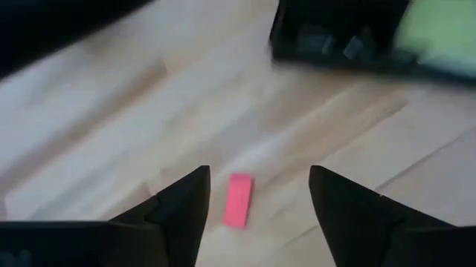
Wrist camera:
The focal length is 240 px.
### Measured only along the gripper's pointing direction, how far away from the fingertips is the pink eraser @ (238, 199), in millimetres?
90 millimetres

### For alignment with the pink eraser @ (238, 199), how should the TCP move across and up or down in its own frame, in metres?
left by 0.012 metres, then down by 0.075 metres

